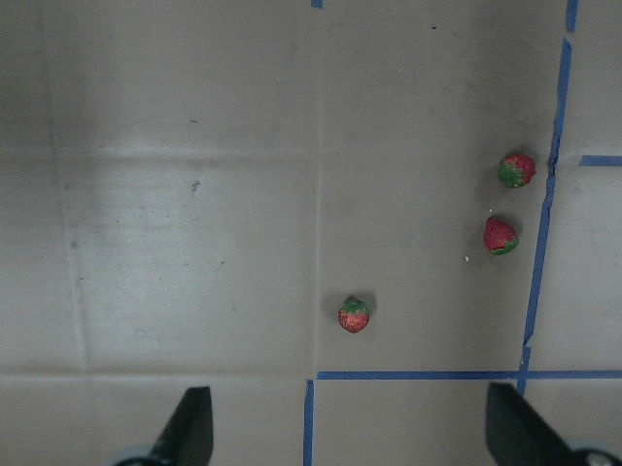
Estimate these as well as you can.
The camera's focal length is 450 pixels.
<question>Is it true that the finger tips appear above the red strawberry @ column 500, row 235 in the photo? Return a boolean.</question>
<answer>false</answer>
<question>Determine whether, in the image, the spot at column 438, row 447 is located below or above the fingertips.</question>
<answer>below</answer>
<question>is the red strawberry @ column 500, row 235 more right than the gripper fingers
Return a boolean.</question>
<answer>true</answer>
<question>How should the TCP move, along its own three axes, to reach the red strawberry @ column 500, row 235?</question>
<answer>6.6 inches right, 1.2 inches up and 11.1 inches forward</answer>
